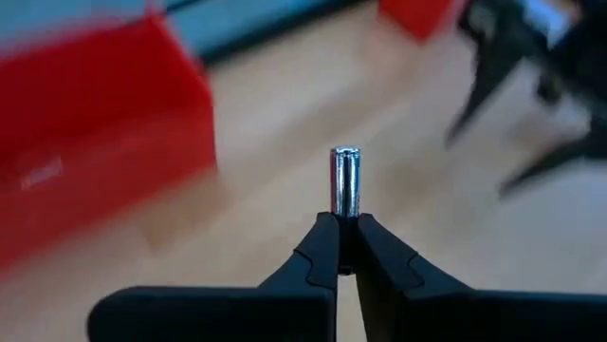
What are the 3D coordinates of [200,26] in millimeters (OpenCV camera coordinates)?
(-116, -163, 335)

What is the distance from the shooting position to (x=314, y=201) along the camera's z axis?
0.27m

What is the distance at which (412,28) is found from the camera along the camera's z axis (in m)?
0.38

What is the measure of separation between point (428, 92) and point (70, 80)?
1.099 feet

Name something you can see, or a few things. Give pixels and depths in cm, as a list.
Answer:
- battery (346, 180): 9.7 cm

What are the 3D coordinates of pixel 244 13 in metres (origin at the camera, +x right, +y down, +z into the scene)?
(-0.071, -0.183, 0.348)

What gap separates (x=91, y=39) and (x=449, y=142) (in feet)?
1.06

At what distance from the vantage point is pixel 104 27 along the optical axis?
0.703 feet

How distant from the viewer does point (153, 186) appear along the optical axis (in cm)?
25.1

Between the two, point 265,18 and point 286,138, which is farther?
point 265,18

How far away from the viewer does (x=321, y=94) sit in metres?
0.33

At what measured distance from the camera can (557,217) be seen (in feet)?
0.96

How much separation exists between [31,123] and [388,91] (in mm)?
326

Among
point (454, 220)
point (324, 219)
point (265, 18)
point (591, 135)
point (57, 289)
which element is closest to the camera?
point (324, 219)

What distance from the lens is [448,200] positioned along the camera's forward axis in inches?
11.31

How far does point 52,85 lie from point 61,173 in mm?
91

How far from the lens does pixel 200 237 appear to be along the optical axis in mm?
249

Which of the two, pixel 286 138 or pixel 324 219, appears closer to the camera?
pixel 324 219
